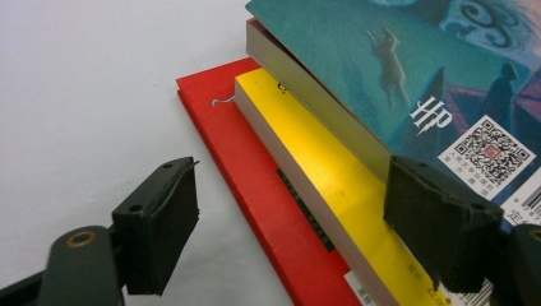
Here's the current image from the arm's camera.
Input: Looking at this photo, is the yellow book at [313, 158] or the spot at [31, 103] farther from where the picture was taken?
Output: spot at [31, 103]
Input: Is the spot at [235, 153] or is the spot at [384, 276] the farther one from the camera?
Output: spot at [235, 153]
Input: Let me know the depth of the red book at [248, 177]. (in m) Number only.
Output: 0.124
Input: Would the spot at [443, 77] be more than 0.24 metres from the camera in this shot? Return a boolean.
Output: False
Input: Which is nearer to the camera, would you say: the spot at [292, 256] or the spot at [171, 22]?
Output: spot at [292, 256]
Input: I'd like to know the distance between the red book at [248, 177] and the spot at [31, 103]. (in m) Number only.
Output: 0.124
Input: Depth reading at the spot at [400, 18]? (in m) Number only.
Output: 0.123
